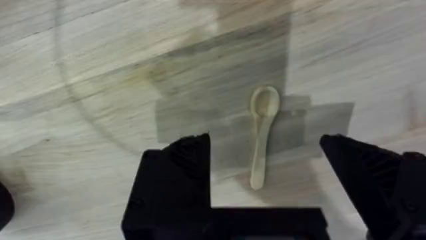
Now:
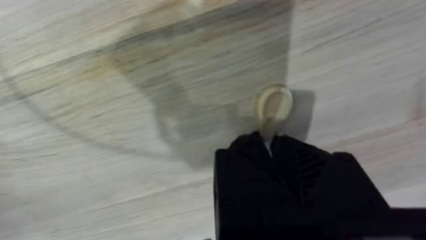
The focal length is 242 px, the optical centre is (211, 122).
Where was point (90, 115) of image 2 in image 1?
[125, 116]
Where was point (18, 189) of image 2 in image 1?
[62, 180]
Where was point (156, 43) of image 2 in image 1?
[181, 58]
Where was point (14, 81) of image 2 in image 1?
[72, 87]
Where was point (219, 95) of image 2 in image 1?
[231, 102]
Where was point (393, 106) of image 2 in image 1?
[387, 115]
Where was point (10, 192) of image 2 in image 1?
[54, 182]
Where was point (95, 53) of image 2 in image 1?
[134, 66]
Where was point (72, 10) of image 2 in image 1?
[121, 34]
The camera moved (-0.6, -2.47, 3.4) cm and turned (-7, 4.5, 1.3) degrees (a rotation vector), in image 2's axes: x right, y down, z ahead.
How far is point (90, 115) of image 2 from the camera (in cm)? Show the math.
Same point in image 1: (125, 116)
Lens distortion: small
Without the rotation = (125, 116) rotated by (7, -4.5, -1.3) degrees = (101, 88)
Disparity in y = 88 - 115 = -27 px
Pixels from centre = 88 - 122 = -34 px
Depth = (focal length * move down - pixels from centre * move ahead) / disparity = (242 * (-2.47) - (-34) * 3.4) / (-27) = (-597.74 - (-115.6)) / (-27) = -482.14 / (-27) = 17.9 cm
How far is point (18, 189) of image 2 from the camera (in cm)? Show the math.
Same point in image 1: (62, 180)
Lens distortion: small
Without the rotation = (62, 180) rotated by (7, -4.5, -1.3) degrees = (39, 155)
Disparity in y = 155 - 189 = -34 px
Pixels from centre = 155 - 122 = 33 px
Depth = (focal length * move down - pixels from centre * move ahead) / disparity = (242 * (-2.47) - 33 * 3.4) / (-34) = (-597.74 - 112.2) / (-34) = -709.94 / (-34) = 20.9 cm
